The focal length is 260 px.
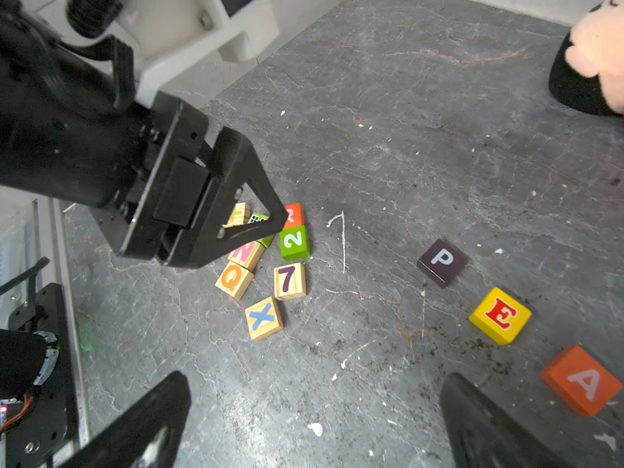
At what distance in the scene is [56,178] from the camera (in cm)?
10.4

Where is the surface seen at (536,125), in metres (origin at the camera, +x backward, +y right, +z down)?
(-0.278, 0.244, -0.110)

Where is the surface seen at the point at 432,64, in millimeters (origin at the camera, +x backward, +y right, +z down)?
(-363, 170, -222)

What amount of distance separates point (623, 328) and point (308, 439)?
253 mm

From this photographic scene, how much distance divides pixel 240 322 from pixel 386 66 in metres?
0.386

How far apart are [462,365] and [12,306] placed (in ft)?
1.807

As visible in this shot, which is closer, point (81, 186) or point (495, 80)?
point (81, 186)

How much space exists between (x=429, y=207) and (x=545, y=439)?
0.189 metres

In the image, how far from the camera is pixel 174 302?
0.309 meters

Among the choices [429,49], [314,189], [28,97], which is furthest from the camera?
[429,49]

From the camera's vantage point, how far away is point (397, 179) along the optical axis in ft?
0.977

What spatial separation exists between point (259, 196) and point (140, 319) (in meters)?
0.255

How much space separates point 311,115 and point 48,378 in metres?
0.436

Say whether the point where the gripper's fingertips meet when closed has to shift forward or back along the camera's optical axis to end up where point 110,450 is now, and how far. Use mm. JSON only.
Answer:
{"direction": "back", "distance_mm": 32}

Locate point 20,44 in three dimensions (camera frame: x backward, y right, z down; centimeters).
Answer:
(-8.9, -9.6, -5.8)

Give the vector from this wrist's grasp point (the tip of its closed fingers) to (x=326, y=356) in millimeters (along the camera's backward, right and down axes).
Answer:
(-142, 10, 53)

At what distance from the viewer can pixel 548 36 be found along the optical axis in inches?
12.86

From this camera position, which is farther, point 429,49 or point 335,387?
point 429,49

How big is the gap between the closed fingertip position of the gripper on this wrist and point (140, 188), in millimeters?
104

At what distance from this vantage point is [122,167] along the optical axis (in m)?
0.116

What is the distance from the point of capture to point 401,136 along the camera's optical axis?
0.323 m

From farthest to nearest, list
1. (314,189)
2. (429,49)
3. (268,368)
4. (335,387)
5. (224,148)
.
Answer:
1. (429,49)
2. (314,189)
3. (268,368)
4. (335,387)
5. (224,148)

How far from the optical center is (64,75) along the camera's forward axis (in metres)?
0.096

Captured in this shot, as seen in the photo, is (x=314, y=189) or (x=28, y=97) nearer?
(x=28, y=97)

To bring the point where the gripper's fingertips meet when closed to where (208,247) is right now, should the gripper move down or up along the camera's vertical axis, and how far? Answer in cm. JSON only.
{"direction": "up", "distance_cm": 4.4}

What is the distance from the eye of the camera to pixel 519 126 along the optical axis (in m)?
0.283

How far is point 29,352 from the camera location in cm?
29.0
